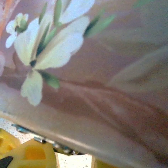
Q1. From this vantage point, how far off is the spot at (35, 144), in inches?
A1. 2.8 in.

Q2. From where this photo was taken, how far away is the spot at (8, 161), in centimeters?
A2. 5.8 cm.

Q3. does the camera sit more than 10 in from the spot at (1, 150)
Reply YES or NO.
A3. NO.

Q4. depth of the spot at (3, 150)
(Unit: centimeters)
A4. 13.3 cm.

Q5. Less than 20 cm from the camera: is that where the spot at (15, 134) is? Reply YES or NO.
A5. NO.

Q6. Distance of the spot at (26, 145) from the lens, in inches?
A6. 2.8 in.

